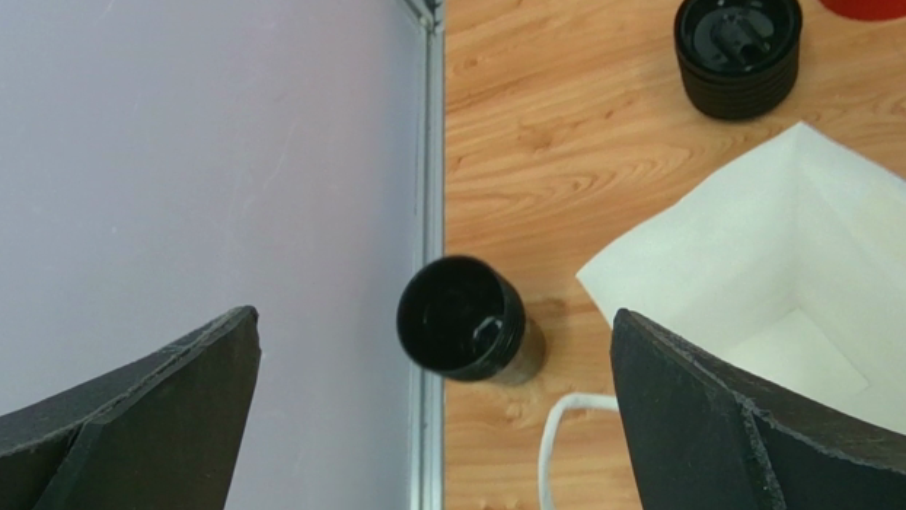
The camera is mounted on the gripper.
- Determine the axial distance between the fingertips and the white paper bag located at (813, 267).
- Approximately 13.0 cm
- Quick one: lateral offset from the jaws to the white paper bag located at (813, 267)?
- 20.7 cm right
